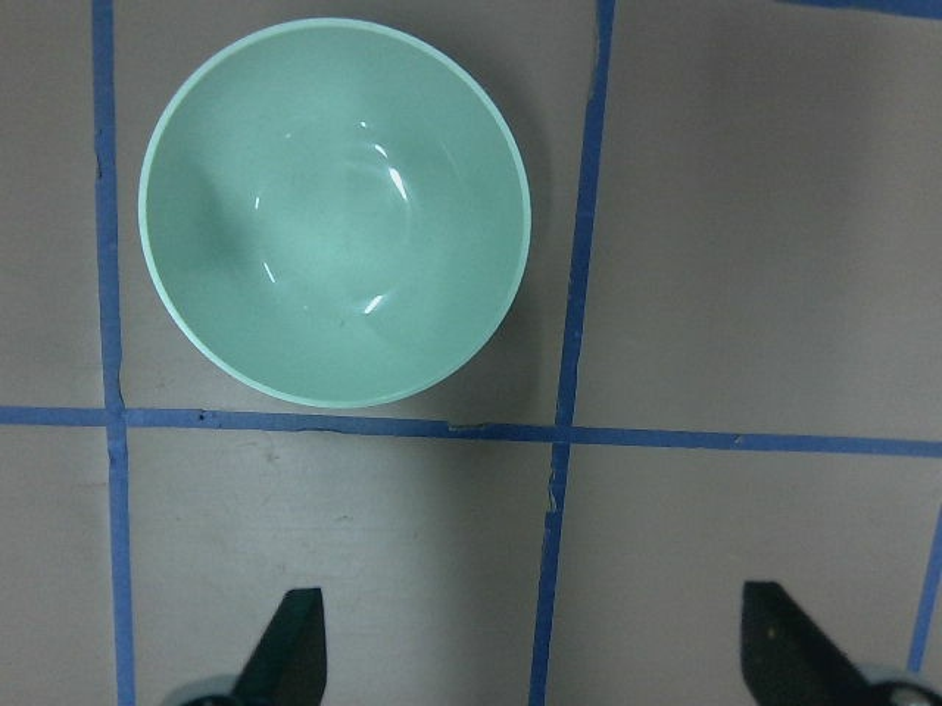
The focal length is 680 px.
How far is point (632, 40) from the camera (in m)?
0.343
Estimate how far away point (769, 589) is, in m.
0.138
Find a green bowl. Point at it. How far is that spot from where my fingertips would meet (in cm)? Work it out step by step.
Where the fingertips would meet: at (527, 600), depth ≈ 16.0 cm
Green bowl: at (334, 194), depth ≈ 33.9 cm
Ahead = object depth − fingertip depth = 33.9 − 16.0 = 17.9 cm
Right of the fingertips ≈ -8.2 cm
Down from the fingertips ≈ -13.7 cm
Total distance = √(ahead² + right² + down²) = √(17.9² + (-8.2)² + (-13.7)²) = 24.0 cm
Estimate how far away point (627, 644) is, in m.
0.411
